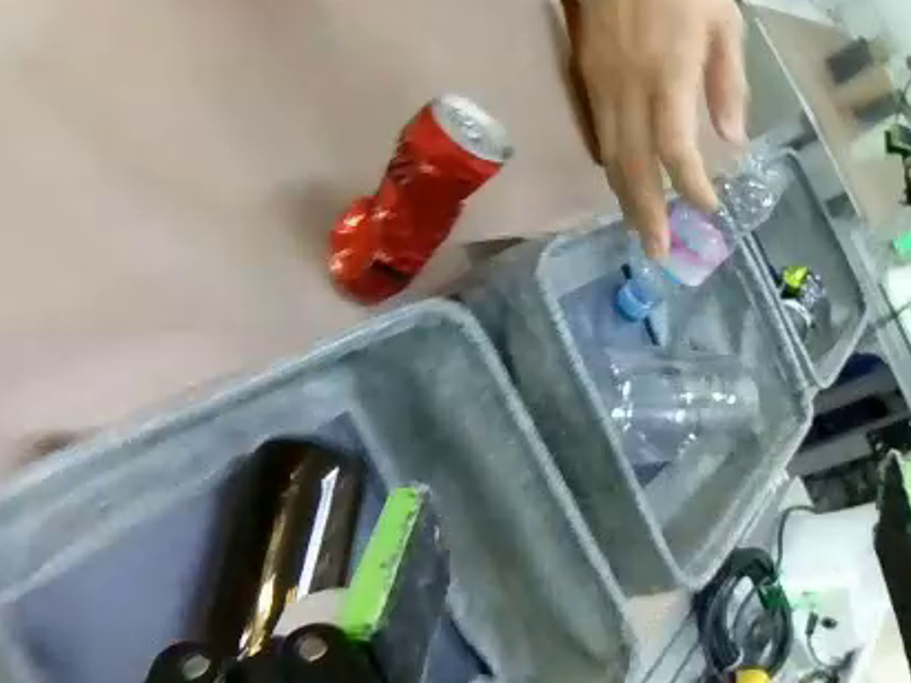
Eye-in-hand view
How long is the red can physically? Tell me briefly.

Maybe 12.6 cm.

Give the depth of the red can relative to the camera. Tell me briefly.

38.9 cm.

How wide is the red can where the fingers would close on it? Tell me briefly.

Probably around 4.5 cm.

